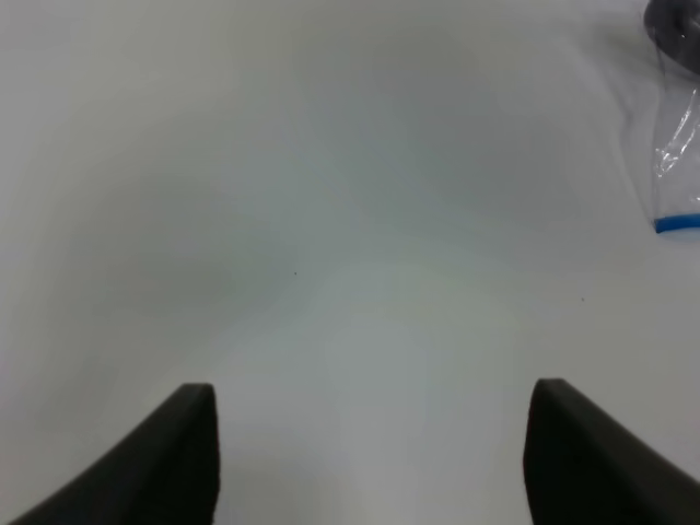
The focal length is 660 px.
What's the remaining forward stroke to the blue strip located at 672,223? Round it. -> Roughly 12 in.
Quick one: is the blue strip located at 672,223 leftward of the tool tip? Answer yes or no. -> no
